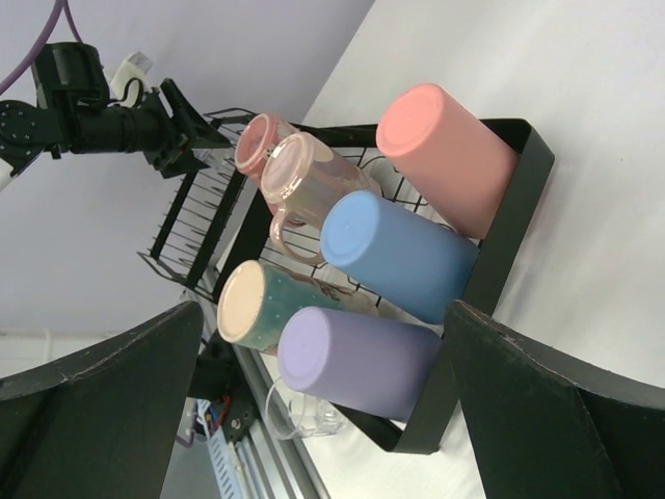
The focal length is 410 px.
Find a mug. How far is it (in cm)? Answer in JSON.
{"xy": [308, 177], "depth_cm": 41.0}
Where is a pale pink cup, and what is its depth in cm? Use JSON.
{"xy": [447, 153], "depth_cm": 28.6}
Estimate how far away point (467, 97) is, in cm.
47.1
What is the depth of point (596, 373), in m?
0.084
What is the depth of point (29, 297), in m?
0.729
